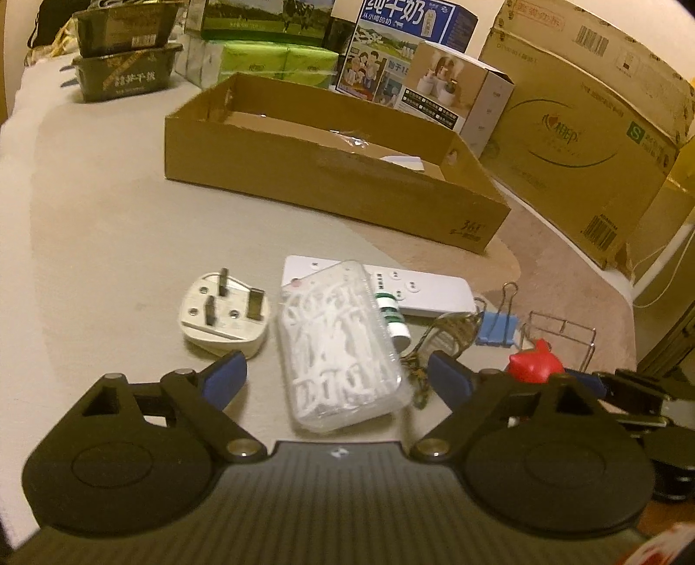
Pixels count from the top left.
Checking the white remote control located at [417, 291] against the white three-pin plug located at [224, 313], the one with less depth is the white three-pin plug.
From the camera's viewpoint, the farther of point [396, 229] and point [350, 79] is point [350, 79].
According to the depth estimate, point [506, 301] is 0.290 metres from the camera.
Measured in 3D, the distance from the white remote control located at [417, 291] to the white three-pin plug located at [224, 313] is 0.137 metres.
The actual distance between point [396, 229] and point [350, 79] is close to 0.498 metres.
